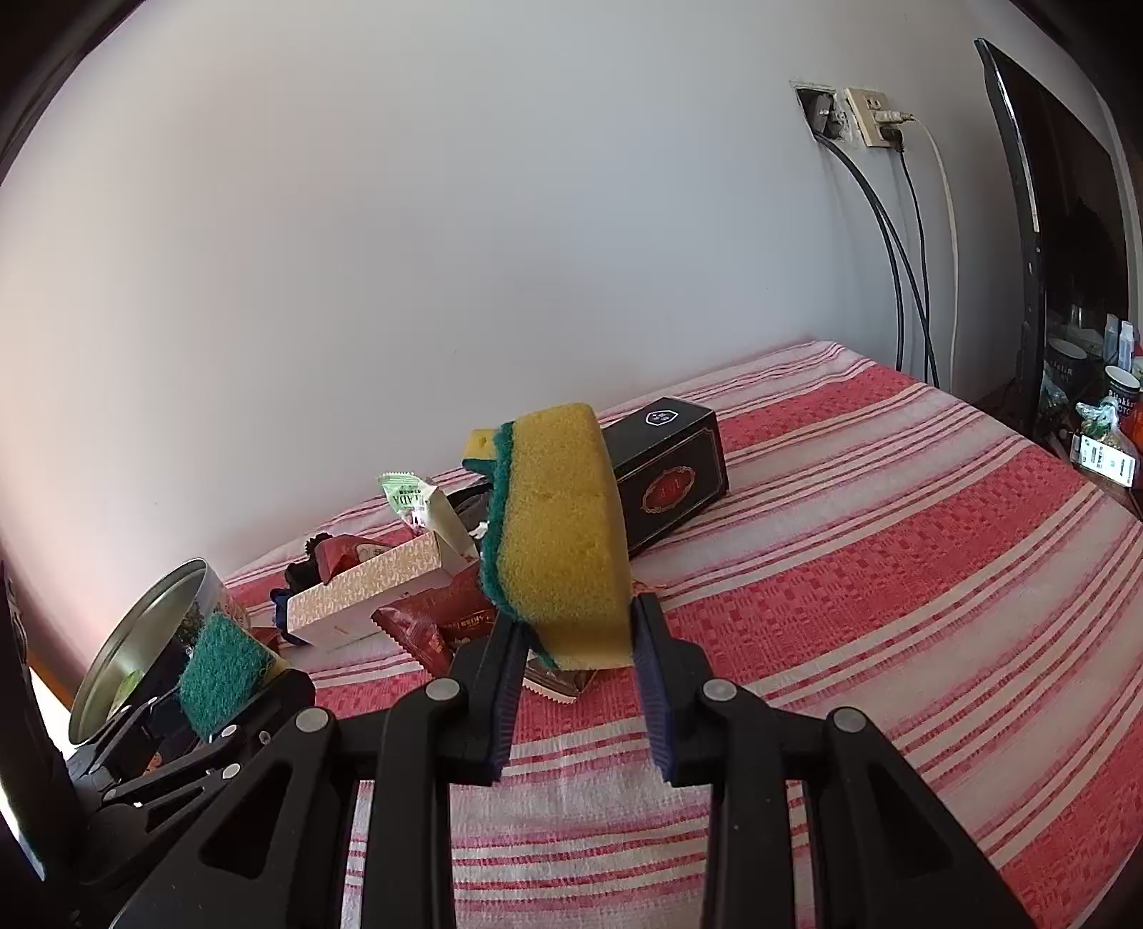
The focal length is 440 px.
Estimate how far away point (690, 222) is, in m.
0.361
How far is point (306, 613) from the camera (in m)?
0.228
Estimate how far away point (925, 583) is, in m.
0.150
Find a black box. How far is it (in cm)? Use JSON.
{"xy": [664, 449], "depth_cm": 22.4}
